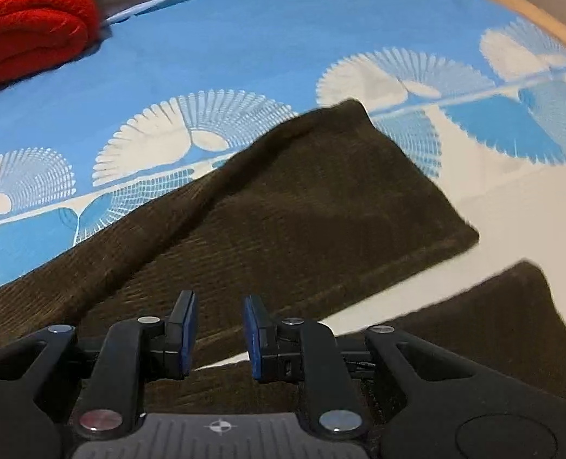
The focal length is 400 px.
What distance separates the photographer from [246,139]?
471mm

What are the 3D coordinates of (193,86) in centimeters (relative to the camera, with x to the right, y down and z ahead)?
(-12.8, -21.0, 55.8)

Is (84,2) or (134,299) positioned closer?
(134,299)

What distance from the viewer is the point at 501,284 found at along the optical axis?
1.013ft

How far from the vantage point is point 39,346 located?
0.247ft

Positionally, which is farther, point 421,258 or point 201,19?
point 201,19

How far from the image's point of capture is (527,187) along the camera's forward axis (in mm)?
380

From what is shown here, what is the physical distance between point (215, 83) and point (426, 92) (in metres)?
0.300

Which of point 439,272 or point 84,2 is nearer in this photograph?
point 439,272

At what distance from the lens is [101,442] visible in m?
0.050

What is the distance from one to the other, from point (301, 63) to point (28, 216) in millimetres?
437

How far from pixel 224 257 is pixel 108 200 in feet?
0.567

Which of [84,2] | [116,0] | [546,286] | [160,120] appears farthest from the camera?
[116,0]

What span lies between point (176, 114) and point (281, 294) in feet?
1.027

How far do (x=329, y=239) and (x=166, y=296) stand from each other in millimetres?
151

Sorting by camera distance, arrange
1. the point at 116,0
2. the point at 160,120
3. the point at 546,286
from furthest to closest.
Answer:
the point at 116,0
the point at 160,120
the point at 546,286

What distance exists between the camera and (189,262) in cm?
35.4

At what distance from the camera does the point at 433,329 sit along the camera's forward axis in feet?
0.947

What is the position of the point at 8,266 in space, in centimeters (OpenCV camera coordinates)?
(-30.5, 4.7, 37.7)

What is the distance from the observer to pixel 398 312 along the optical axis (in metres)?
0.318

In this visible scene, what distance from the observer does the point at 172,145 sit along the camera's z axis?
47.7 centimetres

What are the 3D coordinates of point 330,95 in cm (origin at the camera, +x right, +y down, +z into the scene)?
(6.5, -17.4, 50.8)
